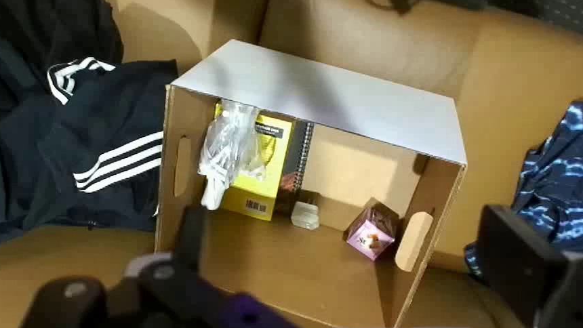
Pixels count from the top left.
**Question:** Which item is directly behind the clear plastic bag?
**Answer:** The yellow book or package

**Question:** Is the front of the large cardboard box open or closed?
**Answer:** Open

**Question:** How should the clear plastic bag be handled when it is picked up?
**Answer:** It should be pinched gently by a gathered fold so that it does not tear or slip.

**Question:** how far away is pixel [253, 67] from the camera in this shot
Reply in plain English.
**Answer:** It's roughly 73.7 centimetres from the lens.

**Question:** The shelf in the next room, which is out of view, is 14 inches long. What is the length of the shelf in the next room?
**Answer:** The shelf in the next room is 14 inches long.

